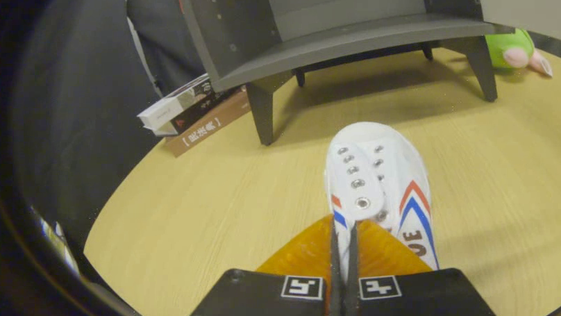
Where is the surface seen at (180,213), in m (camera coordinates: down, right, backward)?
(0.101, -0.160, -0.311)

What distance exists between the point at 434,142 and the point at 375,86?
0.775 ft

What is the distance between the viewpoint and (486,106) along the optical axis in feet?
0.700

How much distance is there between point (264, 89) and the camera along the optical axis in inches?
12.81

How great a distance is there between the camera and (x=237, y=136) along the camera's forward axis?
455mm

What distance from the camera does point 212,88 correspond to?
514 mm

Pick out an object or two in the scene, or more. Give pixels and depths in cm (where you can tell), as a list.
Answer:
- white shoe [384,181]
- floor [516,181]: 12.1 cm

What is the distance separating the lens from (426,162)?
205mm

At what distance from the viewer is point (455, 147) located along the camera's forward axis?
19.6 cm

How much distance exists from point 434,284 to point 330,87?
496mm

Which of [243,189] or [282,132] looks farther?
[282,132]

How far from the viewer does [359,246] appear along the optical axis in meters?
0.107

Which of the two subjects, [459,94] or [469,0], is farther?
[459,94]

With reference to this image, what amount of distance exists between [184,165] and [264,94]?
0.249m

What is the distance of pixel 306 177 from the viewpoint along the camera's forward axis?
0.899ft

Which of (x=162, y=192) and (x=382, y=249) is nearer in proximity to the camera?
(x=382, y=249)

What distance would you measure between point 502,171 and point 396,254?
6.65 inches

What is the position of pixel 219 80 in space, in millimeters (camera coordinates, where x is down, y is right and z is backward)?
(-106, -83, -262)
